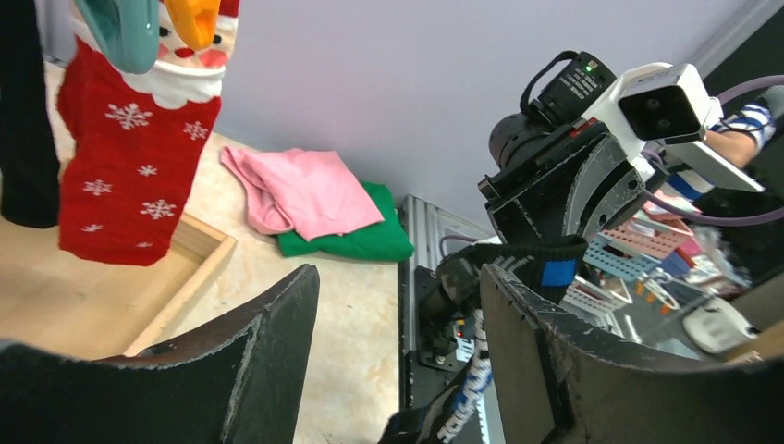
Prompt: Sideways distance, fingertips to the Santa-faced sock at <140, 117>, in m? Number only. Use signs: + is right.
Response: -0.173

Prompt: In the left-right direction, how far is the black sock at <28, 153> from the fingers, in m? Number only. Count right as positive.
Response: -0.310

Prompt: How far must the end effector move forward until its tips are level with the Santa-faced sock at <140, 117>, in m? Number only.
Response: 0.141

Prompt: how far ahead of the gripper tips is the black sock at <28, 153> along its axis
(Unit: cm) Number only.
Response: 17.5

